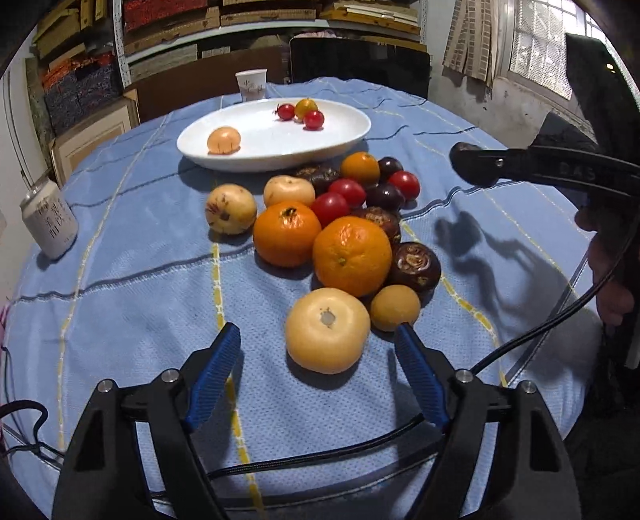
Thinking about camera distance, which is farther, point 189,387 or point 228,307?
point 228,307

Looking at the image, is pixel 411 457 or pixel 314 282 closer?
pixel 411 457

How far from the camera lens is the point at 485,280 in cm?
15.7

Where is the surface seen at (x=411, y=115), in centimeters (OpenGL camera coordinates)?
(19.8, 31.1, -41.8)

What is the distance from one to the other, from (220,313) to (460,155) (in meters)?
0.191

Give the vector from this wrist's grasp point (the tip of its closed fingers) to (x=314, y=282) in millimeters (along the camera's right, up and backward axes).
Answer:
(-1, 22, -30)

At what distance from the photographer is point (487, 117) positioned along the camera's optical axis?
1.057 m

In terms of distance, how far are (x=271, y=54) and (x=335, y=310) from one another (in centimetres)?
146.1

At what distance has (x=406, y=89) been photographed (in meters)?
1.281

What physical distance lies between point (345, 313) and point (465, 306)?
9.4 centimetres

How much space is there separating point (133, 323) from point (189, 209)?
0.404 feet

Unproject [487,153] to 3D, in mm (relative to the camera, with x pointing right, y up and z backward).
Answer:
(108, 70, -117)

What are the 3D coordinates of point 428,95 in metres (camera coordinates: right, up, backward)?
(0.848, 1.279, -1.399)

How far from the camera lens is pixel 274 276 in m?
0.163

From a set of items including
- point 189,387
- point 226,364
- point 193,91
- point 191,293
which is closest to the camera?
point 189,387

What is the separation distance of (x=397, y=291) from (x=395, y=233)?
2.05 inches

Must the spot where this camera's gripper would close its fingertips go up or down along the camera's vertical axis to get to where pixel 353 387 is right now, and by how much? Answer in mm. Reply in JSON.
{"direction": "down", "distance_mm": 30}

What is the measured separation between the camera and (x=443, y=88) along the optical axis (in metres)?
1.246

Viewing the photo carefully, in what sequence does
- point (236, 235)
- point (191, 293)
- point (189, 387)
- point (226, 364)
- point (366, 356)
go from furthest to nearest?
point (236, 235), point (191, 293), point (366, 356), point (226, 364), point (189, 387)

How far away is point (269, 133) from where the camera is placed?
312 millimetres

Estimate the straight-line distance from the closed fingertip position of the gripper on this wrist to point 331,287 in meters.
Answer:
0.024

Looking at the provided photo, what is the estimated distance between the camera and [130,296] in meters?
0.150

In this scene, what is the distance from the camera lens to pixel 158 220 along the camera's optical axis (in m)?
0.206

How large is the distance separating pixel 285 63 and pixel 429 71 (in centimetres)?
102.0

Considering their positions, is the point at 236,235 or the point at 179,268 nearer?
the point at 179,268

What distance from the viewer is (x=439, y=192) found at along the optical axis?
0.231 m

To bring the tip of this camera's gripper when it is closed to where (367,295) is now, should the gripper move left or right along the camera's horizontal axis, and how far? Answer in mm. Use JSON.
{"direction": "right", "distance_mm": 31}
